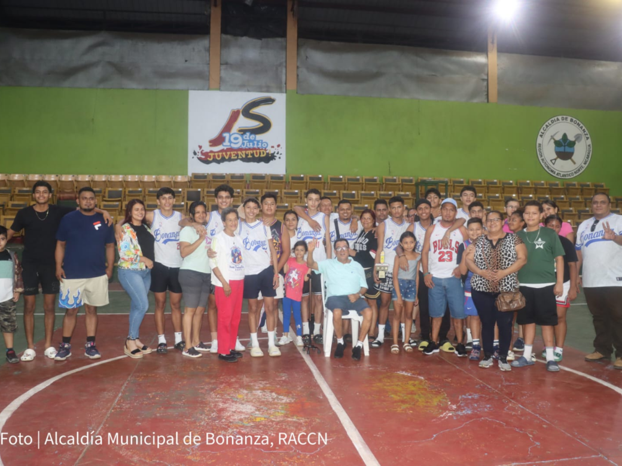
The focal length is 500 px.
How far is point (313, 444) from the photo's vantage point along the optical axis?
3.61 m

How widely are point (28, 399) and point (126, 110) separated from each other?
14.4m

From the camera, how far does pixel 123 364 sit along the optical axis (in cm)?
567

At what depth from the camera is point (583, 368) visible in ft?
18.3

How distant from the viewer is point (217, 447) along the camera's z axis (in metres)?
3.56

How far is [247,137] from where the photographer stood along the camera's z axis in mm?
17431

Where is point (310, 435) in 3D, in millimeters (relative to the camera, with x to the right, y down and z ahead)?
(-2, 1511, 3756)

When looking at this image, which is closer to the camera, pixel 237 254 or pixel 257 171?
pixel 237 254

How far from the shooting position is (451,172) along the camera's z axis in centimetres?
1873

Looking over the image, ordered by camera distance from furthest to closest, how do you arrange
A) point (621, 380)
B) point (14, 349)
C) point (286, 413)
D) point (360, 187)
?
point (360, 187) > point (14, 349) > point (621, 380) > point (286, 413)

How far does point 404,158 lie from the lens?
18.4m

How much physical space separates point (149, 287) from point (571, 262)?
5.06 m

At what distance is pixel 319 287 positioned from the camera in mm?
6816

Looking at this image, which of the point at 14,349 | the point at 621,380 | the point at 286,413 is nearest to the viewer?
the point at 286,413

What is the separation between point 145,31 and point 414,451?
17.8 m

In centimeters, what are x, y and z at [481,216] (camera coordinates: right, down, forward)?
(223, -21, 658)

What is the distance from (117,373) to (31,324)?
1270 millimetres

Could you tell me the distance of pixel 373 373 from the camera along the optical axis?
5.33m

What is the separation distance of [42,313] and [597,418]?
8469 mm

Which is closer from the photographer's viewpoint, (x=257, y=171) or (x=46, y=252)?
(x=46, y=252)

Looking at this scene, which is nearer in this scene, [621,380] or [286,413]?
[286,413]

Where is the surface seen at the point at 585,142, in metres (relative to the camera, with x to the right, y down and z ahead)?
(10.67, -3.53, 19.53)

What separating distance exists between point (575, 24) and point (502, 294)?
58.3 ft
